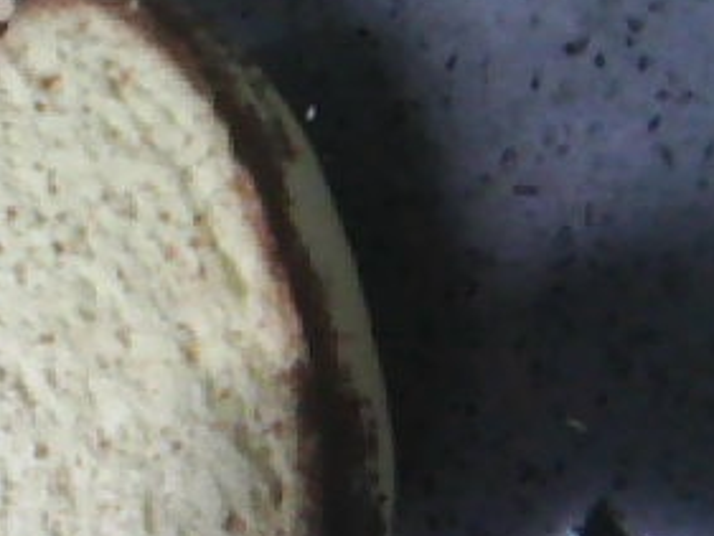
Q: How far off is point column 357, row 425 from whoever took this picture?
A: Approximately 0.150 meters.
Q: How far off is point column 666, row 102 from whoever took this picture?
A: Approximately 0.157 meters.
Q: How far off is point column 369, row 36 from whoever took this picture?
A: Approximately 0.178 meters.
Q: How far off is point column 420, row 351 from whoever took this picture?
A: Approximately 0.175 meters.
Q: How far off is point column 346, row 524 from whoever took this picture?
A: Approximately 0.148 meters.
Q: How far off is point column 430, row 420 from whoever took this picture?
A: Approximately 0.174 meters.
